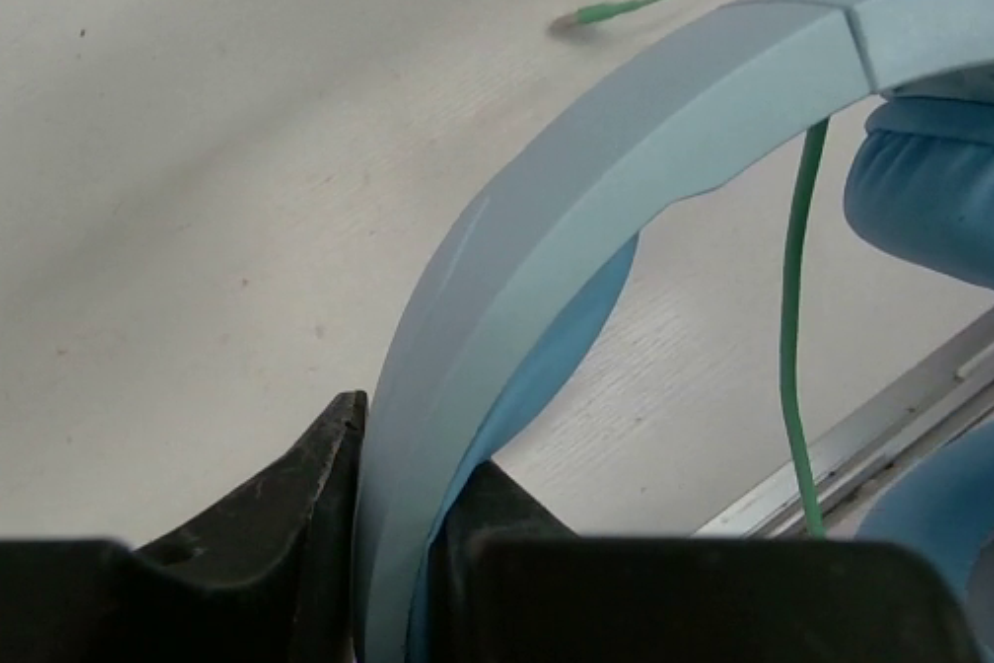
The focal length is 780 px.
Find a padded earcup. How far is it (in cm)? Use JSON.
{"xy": [959, 184], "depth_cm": 10.3}
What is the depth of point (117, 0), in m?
0.385
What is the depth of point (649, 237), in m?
0.422
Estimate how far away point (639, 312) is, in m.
0.421
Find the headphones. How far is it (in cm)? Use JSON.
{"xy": [953, 26], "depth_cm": 7.8}
